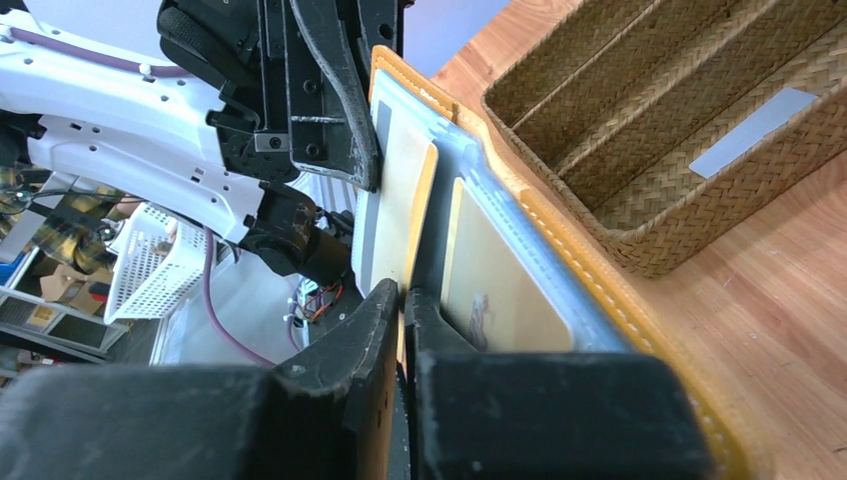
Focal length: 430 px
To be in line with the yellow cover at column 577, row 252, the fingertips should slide 4 cm right.
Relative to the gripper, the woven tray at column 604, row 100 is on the right.
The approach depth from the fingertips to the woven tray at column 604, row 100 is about 27 cm.
